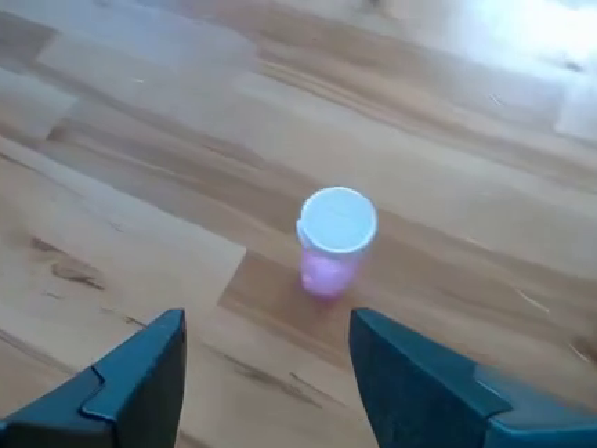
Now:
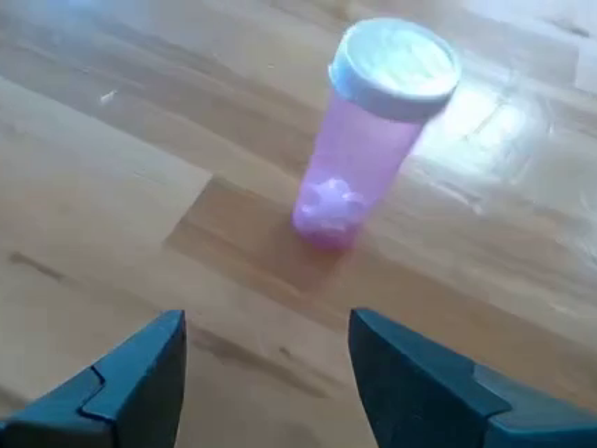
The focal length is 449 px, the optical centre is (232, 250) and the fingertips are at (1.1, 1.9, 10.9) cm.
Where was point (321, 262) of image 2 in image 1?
[321, 310]
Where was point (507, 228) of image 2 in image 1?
[464, 275]
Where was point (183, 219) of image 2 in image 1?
[228, 285]
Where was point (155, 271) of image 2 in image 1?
[212, 324]
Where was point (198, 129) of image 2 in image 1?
[236, 212]
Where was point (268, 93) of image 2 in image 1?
[287, 174]
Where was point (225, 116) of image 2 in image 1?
[255, 199]
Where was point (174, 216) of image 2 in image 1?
[223, 283]
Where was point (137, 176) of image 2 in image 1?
[197, 255]
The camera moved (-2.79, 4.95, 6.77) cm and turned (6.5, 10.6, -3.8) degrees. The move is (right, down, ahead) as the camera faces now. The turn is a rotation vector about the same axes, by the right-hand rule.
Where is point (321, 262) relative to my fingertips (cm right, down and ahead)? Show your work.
Match in image 1: (321, 310)
Lens distortion: small
Corrected for the turn = (321, 310) rotated by (-6.5, -10.6, 3.8) degrees = (232, 364)
Disparity in y = 364 − 262 = 102 px
Pixels from centre = 364 − 250 = 114 px
Depth = (focal length × move down − pixels from centre × move ahead) / disparity = (449 × 4.95 − 114 × 6.77) / 102 = (2222.55 − 771.78) / 102 = 1450.77 / 102 = 14.2 cm
Right of the camera = (x − centre x) × depth / focal length = (321 − 232) × 14.2 / 449 = 2.8 cm
Down from the camera = (y − centre y) × depth / focal length = (262 − 250) × 14.2 / 449 = 0.4 cm
From the fingertips = (right, down, depth) − fingertips = (2.8, 0.4, 14.2) − (1.1, 1.9, 10.9) = (1.7, -1.5, 3.3) cm
Between the fingers? no
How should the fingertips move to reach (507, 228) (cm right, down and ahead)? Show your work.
Match in image 1: (464, 275)
Lens distortion: small
Corrected for the turn = (464, 275) rotated by (-6.5, -10.6, 3.8) degrees = (366, 335)
Disparity in x = 366 − 507 = -141 px
Pixels from centre = 366 − 232 = 134 px
Depth = (focal length × move right − pixels from centre × move ahead) / disparity = (449 × (-2.79) − 134 × 6.77) / (-141) = (-1252.71 − 907.18) / (-141) = -2159.89 / (-141) = 15.3 cm
Right of the camera = (x − centre x) × depth / focal length = (507 − 232) × 15.3 / 449 = 9.4 cm
Down from the camera = (y − centre y) × depth / focal length = (228 − 250) × 15.3 / 449 = -0.7 cm
From the fingertips = (right, down, depth) − fingertips = (9.4, -0.7, 15.3) − (1.1, 1.9, 10.9) = (8.3, -2.6, 4.4) cm
Between the fingers? no
